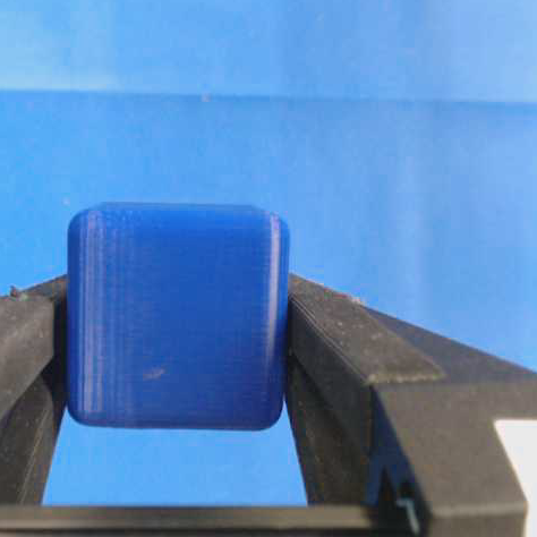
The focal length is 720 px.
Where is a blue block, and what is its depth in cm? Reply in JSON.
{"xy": [177, 331], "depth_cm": 12.8}
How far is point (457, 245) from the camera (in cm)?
30.5
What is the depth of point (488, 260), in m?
0.306
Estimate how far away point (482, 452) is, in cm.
8.7
